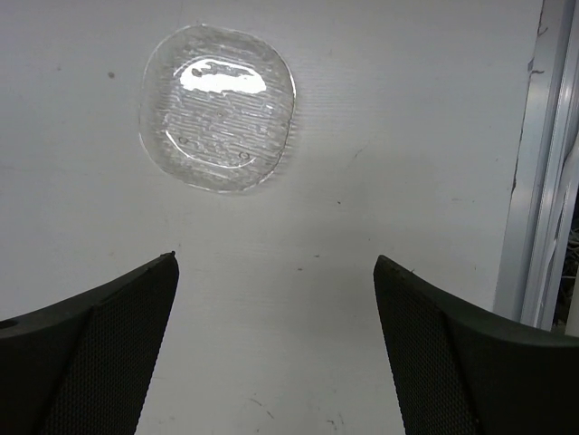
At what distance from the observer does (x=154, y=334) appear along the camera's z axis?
12.4 centimetres

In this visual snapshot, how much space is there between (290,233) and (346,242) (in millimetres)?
55

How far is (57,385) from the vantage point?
73mm

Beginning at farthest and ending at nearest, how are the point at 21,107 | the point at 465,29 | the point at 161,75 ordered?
the point at 21,107
the point at 161,75
the point at 465,29

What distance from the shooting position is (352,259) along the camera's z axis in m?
0.349

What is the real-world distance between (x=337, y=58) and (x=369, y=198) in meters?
0.130

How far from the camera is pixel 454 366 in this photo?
76mm

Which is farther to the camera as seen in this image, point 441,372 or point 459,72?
point 459,72

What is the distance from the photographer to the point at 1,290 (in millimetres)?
402

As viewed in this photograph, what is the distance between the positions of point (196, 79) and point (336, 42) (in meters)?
0.134

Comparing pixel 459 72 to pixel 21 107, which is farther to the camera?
pixel 21 107

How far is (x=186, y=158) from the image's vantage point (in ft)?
1.148

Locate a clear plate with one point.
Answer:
(217, 118)

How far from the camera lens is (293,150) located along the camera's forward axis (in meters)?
0.337

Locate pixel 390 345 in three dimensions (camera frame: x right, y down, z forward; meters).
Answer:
(0.036, 0.043, 0.125)

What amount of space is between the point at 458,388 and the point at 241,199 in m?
0.295

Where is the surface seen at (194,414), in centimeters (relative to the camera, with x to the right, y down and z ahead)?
(-10.8, 21.9, 40.2)

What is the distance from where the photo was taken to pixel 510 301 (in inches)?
13.56
